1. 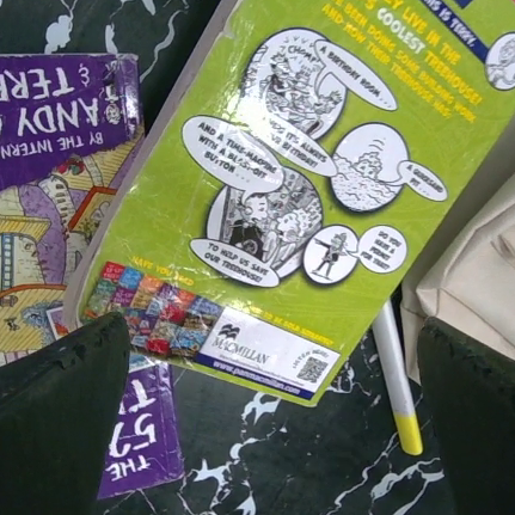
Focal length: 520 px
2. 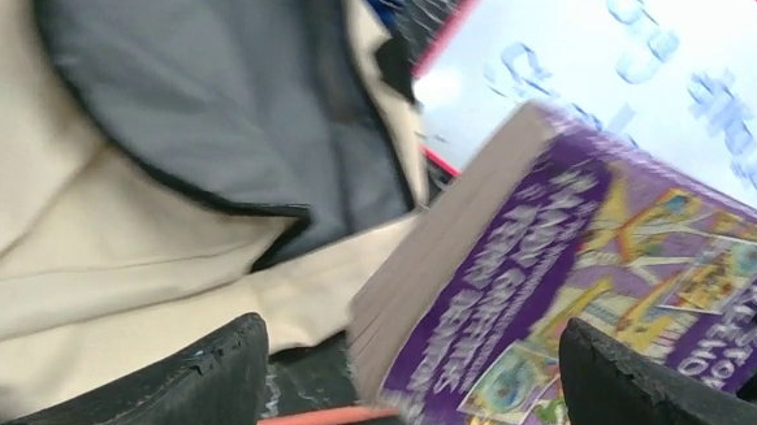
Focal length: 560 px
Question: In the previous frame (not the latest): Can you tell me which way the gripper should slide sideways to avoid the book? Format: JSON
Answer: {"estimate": "left"}

